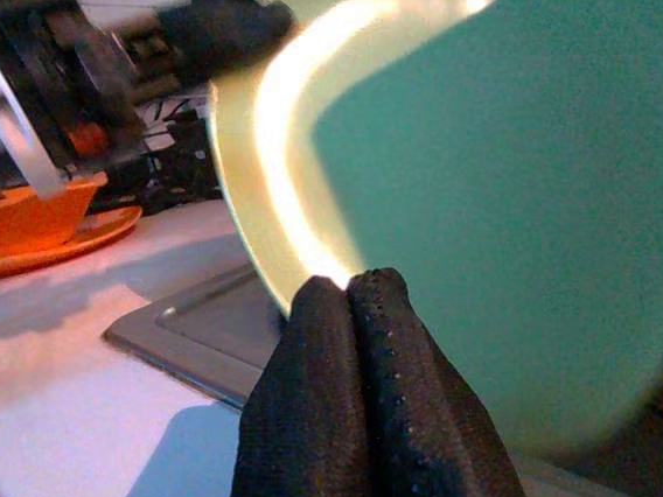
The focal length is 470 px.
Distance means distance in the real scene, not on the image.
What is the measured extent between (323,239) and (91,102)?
96 millimetres

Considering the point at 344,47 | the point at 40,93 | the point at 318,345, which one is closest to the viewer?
the point at 318,345

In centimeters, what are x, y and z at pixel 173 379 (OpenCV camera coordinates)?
(-6.5, 5.4, 18.9)

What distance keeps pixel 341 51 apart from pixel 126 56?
0.087 m

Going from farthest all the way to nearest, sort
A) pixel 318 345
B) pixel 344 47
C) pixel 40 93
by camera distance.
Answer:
pixel 344 47 → pixel 40 93 → pixel 318 345

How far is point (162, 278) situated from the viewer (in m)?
0.327

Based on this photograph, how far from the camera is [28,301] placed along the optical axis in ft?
1.094

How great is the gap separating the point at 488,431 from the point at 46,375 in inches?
8.75

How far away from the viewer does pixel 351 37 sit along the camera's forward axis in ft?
0.661

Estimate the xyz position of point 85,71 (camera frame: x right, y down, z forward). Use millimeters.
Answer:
(-82, -59, 154)

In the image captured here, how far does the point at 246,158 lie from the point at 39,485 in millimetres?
136

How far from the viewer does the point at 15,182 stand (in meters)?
0.165

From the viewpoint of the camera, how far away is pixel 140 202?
60.0 centimetres

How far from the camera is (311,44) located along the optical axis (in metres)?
0.203

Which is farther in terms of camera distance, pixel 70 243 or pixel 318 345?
pixel 70 243

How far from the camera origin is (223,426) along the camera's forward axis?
154 millimetres

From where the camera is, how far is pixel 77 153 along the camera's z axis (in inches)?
6.42

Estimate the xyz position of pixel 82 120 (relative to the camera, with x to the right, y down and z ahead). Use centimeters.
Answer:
(-8.5, -4.4, 15.7)

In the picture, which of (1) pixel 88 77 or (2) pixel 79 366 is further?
(2) pixel 79 366

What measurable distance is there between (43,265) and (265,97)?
338 millimetres

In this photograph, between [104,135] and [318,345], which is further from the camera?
[104,135]

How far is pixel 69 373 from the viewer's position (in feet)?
0.696

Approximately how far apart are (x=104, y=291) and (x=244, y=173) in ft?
0.630
